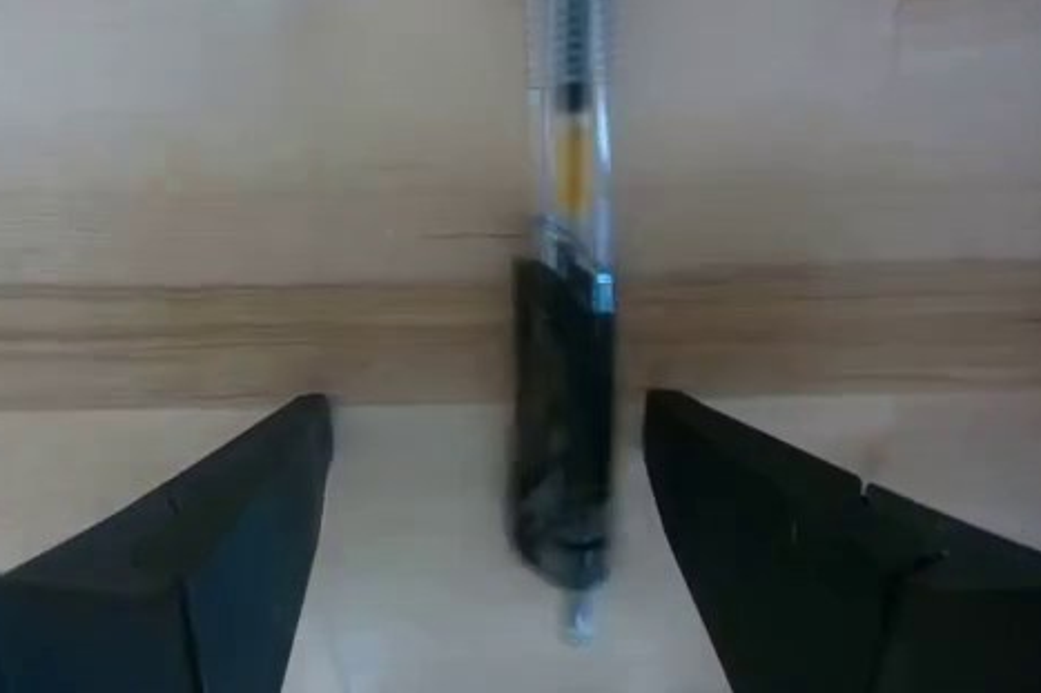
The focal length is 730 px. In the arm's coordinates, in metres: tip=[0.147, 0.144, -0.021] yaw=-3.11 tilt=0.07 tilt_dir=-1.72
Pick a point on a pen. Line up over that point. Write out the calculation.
Pen: at (562, 337)
Where the gripper would land: (487, 419)
Error right in the picture ≈ 0.008 m
Error up in the picture ≈ 0.015 m
Picture right, in the arm's axes = (cos(yaw), sin(yaw)) = (cos(-3.11), sin(-3.11)) = (-1.000, -0.032)
Picture up, in the arm's axes = (-sin(yaw), cos(yaw)) = (0.032, -1.000)
Move = error right × picture right + error up × picture up = 0.008 × (-1.000, -0.032) + 0.015 × (0.032, -1.000) = (-0.008, -0.015) m
Goal = tip + move = (0.147, 0.144) + (-0.008, -0.015) = (0.139, 0.129) m
Length of the move = √((-0.008)² + (-0.015)²) = 0.017 m
Lined up to begin with (within 0.02 m)? 0.017 < 0.02, so yes
